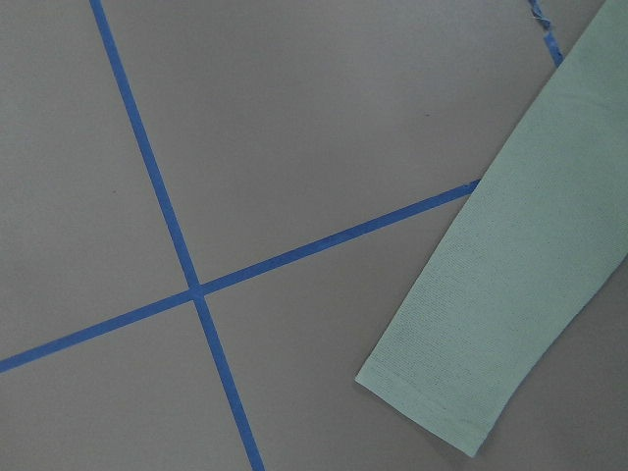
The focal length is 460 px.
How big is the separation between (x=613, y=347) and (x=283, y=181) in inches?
13.11

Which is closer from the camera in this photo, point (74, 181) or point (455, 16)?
point (74, 181)

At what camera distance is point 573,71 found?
439mm

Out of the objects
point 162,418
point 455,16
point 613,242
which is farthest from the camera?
point 455,16

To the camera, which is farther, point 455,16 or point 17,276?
point 455,16

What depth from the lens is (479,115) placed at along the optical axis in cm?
43.3

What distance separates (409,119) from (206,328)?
0.879 ft

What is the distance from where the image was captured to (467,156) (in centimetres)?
42.7

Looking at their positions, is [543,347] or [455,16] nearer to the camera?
[543,347]

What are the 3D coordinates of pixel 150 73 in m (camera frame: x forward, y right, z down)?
(0.431, -0.155, -0.156)

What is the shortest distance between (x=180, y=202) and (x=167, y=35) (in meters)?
0.164

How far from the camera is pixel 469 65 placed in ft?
1.441

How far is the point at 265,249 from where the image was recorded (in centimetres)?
41.2

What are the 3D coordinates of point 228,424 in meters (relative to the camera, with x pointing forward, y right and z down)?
(0.393, -0.074, 0.160)

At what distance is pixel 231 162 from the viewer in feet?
1.385

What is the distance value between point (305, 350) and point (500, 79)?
0.315 metres

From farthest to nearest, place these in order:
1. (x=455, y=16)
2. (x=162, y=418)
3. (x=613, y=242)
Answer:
(x=455, y=16), (x=613, y=242), (x=162, y=418)

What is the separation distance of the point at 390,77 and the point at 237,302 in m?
0.255

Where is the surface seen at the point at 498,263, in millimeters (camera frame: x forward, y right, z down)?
(414, 167, 23)

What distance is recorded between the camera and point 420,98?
0.434m

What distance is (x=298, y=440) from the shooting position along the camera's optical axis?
1.287ft

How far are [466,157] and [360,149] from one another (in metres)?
0.099

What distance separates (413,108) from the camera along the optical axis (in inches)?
17.02
